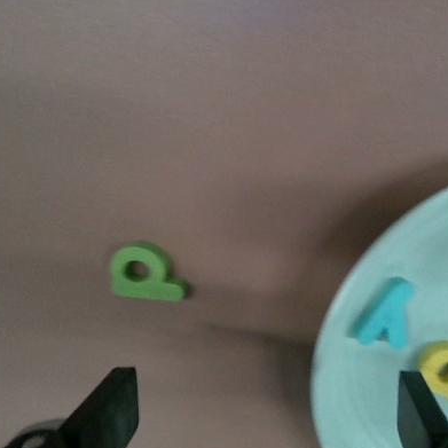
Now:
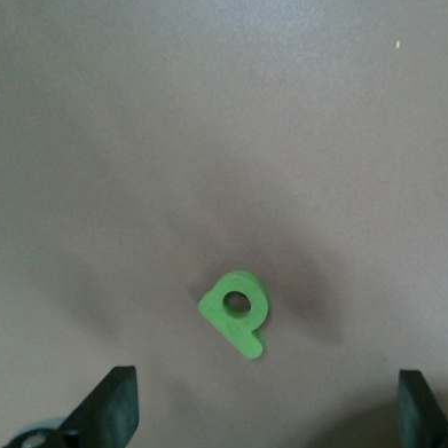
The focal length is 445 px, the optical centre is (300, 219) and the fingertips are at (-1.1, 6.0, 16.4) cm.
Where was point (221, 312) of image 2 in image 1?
[130, 283]
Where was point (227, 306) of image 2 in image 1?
[133, 276]
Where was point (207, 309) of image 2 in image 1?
[119, 288]
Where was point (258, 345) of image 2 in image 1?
[177, 287]
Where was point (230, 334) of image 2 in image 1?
[149, 294]
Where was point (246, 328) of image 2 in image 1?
[157, 281]
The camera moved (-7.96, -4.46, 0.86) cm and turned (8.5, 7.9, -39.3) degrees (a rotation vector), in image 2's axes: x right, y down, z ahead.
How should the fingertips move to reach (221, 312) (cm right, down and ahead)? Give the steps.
Same point in image 1: (130, 283)
Lens distortion: small
Without the rotation = (130, 283) rotated by (-8.5, -7.9, 39.3) degrees = (32, 198)
Disparity in x = 32 - 221 = -189 px
Pixels from centre = 32 - 300 = -268 px
Depth = (focal length * move right - pixels from centre * move ahead) / disparity = (445 * (-7.96) - (-268) * 0.86) / (-189) = (-3542.2 - (-230.48)) / (-189) = -3311.72 / (-189) = 17.5 cm
Right of the camera = (x - centre x) * depth / focal length = (221 - 300) * 17.5 / 445 = -3.1 cm
Down from the camera = (y - centre y) * depth / focal length = (312 - 219) * 17.5 / 445 = 3.7 cm
Offset = (right, down, depth) - fingertips = (-3.1, 3.7, 17.5) - (-1.1, 6.0, 16.4) = (-2.0, -2.3, 1.1) cm
Would the fingertips close on that exact spot? no
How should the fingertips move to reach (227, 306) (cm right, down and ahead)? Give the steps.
Same point in image 1: (133, 276)
Lens distortion: small
Without the rotation = (133, 276) rotated by (-8.5, -7.9, 39.3) degrees = (40, 194)
Disparity in x = 40 - 227 = -187 px
Pixels from centre = 40 - 300 = -260 px
Depth = (focal length * move right - pixels from centre * move ahead) / disparity = (445 * (-7.96) - (-260) * 0.86) / (-187) = (-3542.2 - (-223.6)) / (-187) = -3318.6 / (-187) = 17.7 cm
Right of the camera = (x - centre x) * depth / focal length = (227 - 300) * 17.7 / 445 = -2.9 cm
Down from the camera = (y - centre y) * depth / focal length = (306 - 219) * 17.7 / 445 = 3.5 cm
Offset = (right, down, depth) - fingertips = (-2.9, 3.5, 17.7) - (-1.1, 6.0, 16.4) = (-1.8, -2.5, 1.3) cm
Would the fingertips close on that exact spot? no
